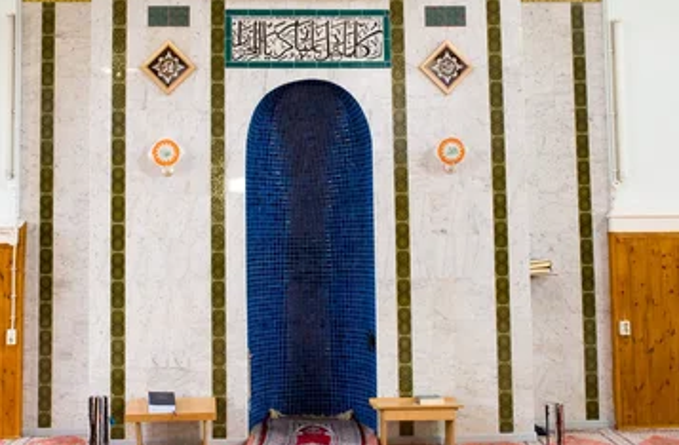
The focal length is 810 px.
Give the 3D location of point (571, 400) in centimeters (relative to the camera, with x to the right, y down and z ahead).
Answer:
(159, 122, 569)

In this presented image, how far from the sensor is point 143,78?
507 centimetres

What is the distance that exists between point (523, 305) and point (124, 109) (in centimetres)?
284

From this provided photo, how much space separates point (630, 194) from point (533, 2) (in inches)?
59.7

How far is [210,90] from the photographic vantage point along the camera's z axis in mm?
5098

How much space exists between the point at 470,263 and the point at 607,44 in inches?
74.8

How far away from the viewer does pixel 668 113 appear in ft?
19.0

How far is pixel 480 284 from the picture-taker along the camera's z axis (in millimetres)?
5223

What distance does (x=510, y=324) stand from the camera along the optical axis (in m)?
5.24

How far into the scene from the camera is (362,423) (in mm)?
5470

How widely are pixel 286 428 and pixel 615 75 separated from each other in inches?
131

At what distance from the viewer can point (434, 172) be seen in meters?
5.22

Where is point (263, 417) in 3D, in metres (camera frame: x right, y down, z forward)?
(-0.51, 1.30, 5.48)

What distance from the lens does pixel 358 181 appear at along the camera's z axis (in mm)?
5403

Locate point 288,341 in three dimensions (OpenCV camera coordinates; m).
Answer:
(-0.36, 0.83, 5.73)

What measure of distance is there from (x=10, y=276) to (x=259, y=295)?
1667 millimetres

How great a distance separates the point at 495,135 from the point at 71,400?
10.9ft

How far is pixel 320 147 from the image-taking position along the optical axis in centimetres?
564
